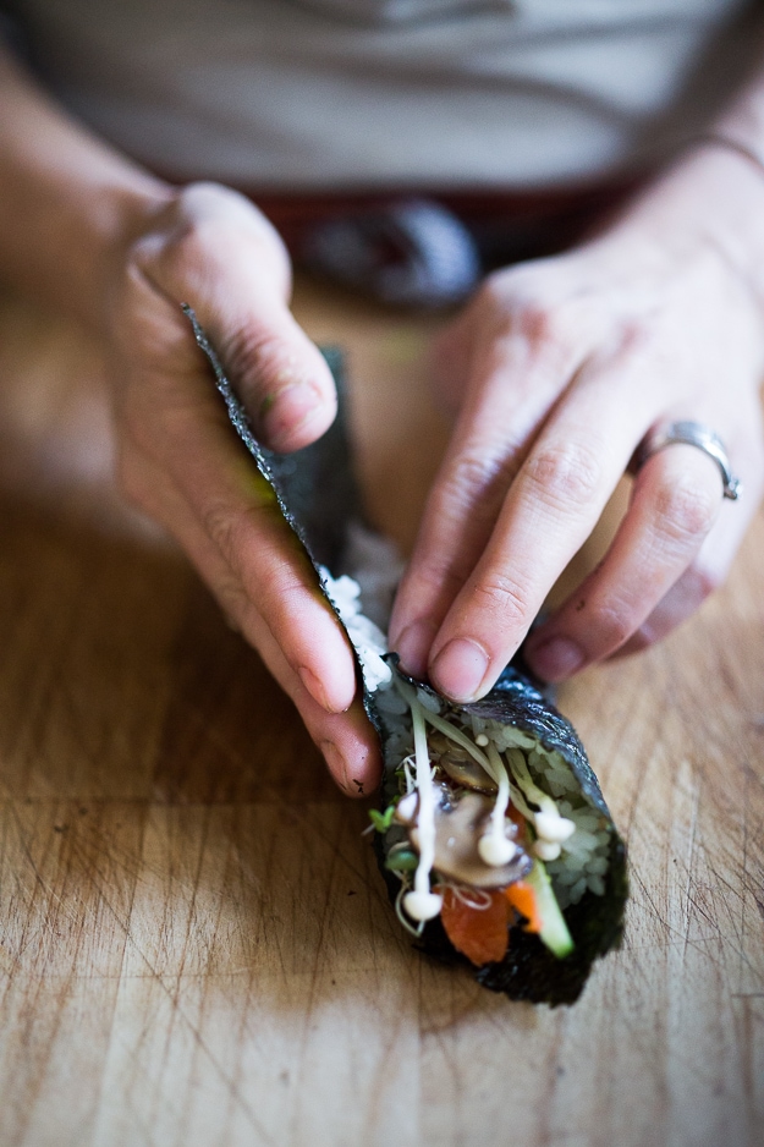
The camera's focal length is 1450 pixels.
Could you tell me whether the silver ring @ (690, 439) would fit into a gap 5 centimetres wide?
yes
